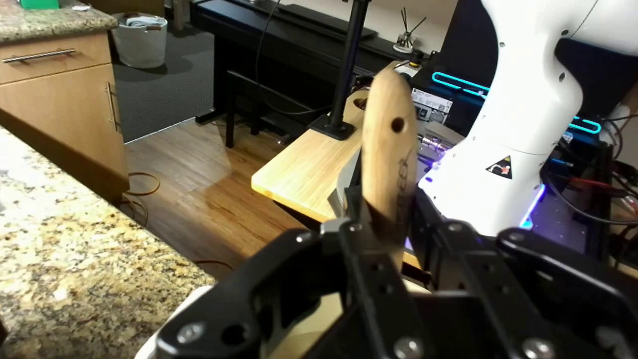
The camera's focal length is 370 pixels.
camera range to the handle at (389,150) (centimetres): 14.3
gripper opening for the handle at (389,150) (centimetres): 2.2
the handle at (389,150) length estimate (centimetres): 7.3
